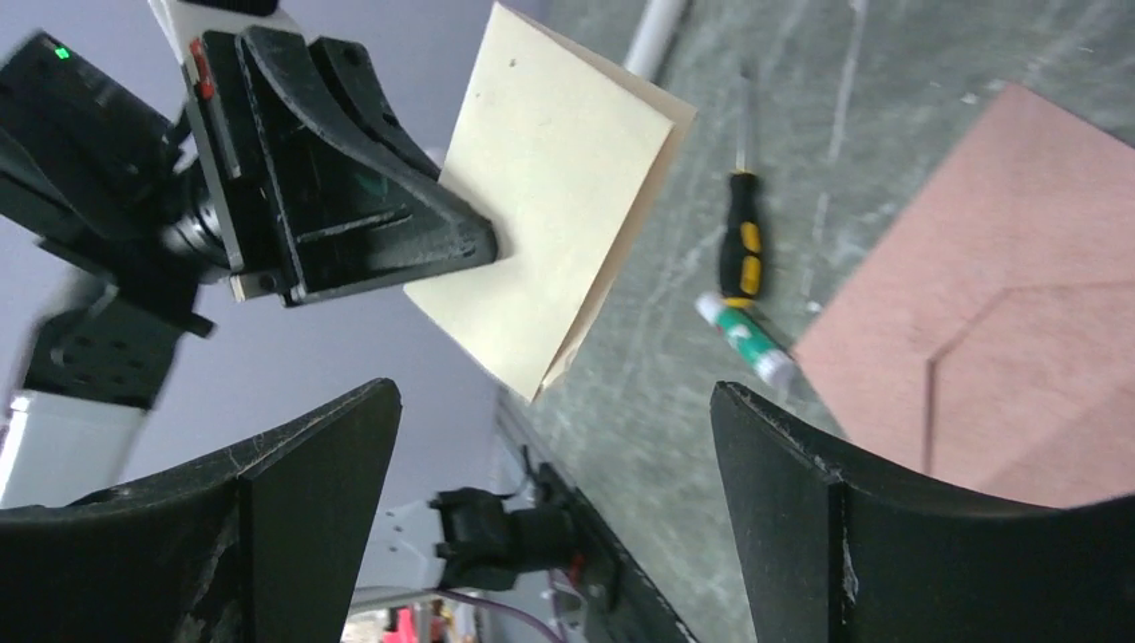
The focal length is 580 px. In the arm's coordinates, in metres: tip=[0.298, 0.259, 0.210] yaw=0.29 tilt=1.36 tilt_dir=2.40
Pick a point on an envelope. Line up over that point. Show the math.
Envelope: at (569, 133)
Going straight down, the gripper lands at: (1028, 391)
Gap right in the picture ≈ -0.011 m
Gap up in the picture ≈ 0.076 m
Picture right, in the arm's axes = (cos(yaw), sin(yaw)) = (cos(0.29), sin(0.29)) = (0.958, 0.286)
Picture up, in the arm's axes = (-sin(yaw), cos(yaw)) = (-0.286, 0.958)
Move = gap right × picture right + gap up × picture up = -0.011 × (0.958, 0.286) + 0.076 × (-0.286, 0.958) = (-0.032, 0.070) m
New position = tip + move = (0.298, 0.259) + (-0.032, 0.070) = (0.266, 0.329) m
Distance to move = √((-0.032)² + 0.070²) = 0.077 m
Already lined up (within 0.02 m)? 0.077 ≥ 0.02, so no
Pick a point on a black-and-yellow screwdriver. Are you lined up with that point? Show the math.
Black-and-yellow screwdriver: at (739, 260)
Going straight down, the gripper lands at: (1028, 391)
Gap right in the picture ≈ -0.140 m
Gap up in the picture ≈ 0.079 m
Picture right, in the arm's axes = (cos(yaw), sin(yaw)) = (cos(0.29), sin(0.29)) = (0.958, 0.286)
Picture up, in the arm's axes = (-sin(yaw), cos(yaw)) = (-0.286, 0.958)
Move = gap right × picture right + gap up × picture up = -0.140 × (0.958, 0.286) + 0.079 × (-0.286, 0.958) = (-0.157, 0.036) m
New position = tip + move = (0.298, 0.259) + (-0.157, 0.036) = (0.141, 0.295) m
Distance to move = √((-0.157)² + 0.036²) = 0.161 m
Lined up (within 0.02 m)? 0.161 ≥ 0.02, so no
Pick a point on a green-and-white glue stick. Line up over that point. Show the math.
Green-and-white glue stick: at (774, 367)
Going straight down, the gripper lands at: (1028, 391)
Gap right in the picture ≈ -0.120 m
Gap up in the picture ≈ 0.014 m
Picture right, in the arm's axes = (cos(yaw), sin(yaw)) = (cos(0.29), sin(0.29)) = (0.958, 0.286)
Picture up, in the arm's axes = (-sin(yaw), cos(yaw)) = (-0.286, 0.958)
Move = gap right × picture right + gap up × picture up = -0.120 × (0.958, 0.286) + 0.014 × (-0.286, 0.958) = (-0.119, -0.021) m
New position = tip + move = (0.298, 0.259) + (-0.119, -0.021) = (0.179, 0.238) m
Distance to move = √((-0.119)² + (-0.021)²) = 0.121 m
Already lined up (within 0.02 m)? 0.121 ≥ 0.02, so no
